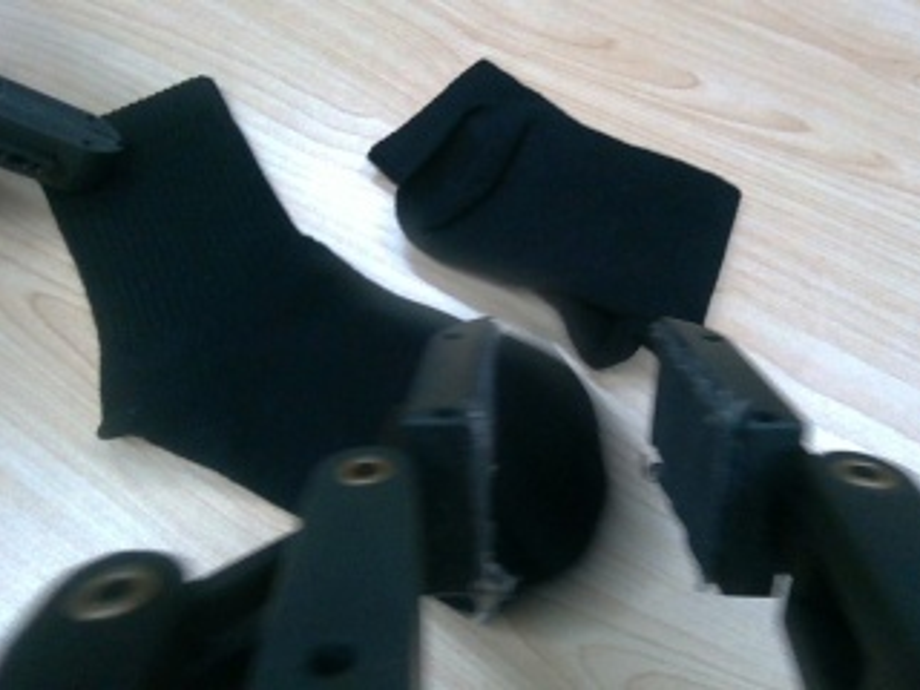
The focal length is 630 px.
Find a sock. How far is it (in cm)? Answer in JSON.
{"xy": [541, 205], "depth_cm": 22.7}
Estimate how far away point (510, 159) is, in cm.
23.2
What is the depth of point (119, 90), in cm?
25.9
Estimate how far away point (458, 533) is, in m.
0.079
